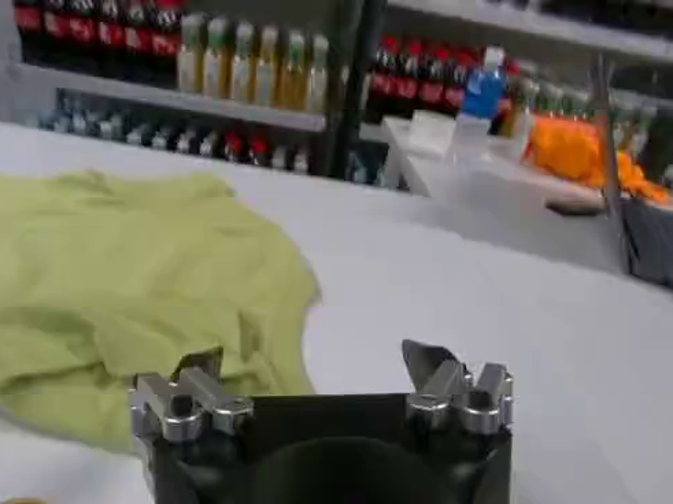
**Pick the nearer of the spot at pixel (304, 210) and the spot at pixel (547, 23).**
The spot at pixel (304, 210)

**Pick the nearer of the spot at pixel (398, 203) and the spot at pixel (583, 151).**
The spot at pixel (398, 203)

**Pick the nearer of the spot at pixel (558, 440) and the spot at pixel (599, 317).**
The spot at pixel (558, 440)

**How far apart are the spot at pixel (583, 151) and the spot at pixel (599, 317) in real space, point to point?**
About 0.597 m

